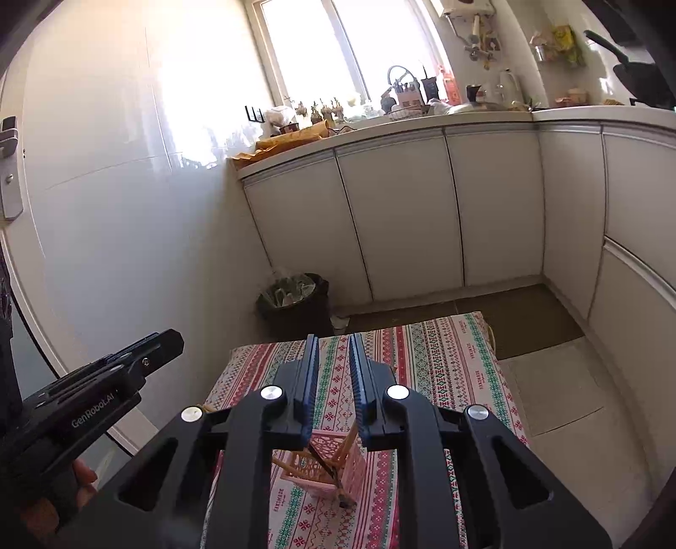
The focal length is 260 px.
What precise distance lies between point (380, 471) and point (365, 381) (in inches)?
12.82

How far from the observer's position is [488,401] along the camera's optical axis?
328mm

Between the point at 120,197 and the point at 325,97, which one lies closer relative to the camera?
the point at 120,197

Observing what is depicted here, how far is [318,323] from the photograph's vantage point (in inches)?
37.31

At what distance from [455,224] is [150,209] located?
99.6 cm

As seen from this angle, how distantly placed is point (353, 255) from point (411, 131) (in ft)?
1.730

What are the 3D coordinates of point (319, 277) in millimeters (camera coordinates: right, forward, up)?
(-54, 1005, 5)

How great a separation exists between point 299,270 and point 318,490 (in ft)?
3.036

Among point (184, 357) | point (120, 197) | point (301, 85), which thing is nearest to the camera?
point (120, 197)

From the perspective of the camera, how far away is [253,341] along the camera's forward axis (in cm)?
89.7

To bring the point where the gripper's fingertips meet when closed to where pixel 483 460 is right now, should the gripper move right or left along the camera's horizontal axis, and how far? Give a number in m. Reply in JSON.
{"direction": "right", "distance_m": 0.033}

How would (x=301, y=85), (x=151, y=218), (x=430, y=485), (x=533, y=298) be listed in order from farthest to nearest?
1. (x=301, y=85)
2. (x=533, y=298)
3. (x=151, y=218)
4. (x=430, y=485)

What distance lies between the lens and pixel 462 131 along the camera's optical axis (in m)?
0.724

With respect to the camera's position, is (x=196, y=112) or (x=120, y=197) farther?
(x=196, y=112)

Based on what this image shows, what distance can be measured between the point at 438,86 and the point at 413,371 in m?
1.452

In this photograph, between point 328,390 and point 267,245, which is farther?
point 267,245

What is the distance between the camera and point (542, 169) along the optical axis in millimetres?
694

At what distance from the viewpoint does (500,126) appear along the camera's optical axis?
26.51 inches

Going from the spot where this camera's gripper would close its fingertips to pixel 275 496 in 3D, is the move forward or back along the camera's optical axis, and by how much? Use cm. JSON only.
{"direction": "forward", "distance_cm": 15.1}

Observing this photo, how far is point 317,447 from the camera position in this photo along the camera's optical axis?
0.939 ft

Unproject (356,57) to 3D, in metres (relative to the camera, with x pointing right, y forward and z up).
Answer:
(0.140, 1.143, 1.342)

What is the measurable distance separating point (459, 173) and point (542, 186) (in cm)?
37.5

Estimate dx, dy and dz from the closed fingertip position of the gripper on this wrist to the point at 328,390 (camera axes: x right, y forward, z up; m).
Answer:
(-0.011, 0.328, -0.173)

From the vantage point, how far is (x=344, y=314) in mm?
1184

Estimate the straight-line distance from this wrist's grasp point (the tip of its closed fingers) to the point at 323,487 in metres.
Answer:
0.206

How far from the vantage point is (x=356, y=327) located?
1.117 metres

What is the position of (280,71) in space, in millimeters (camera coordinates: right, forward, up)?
(-343, 1251, 1336)
